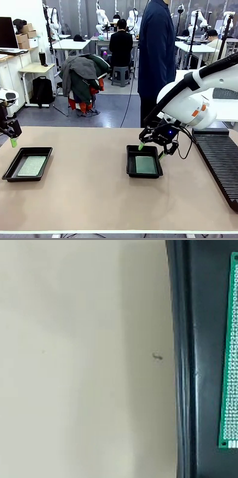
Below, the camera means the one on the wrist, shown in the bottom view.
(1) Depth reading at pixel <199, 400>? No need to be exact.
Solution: That's 25 cm.
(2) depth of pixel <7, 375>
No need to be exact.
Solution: 26 cm or so.
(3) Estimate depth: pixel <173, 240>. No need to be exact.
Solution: Pixel <173, 240> sits about 20 cm away.
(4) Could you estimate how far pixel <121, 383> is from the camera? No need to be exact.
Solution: Estimated at 26 cm.
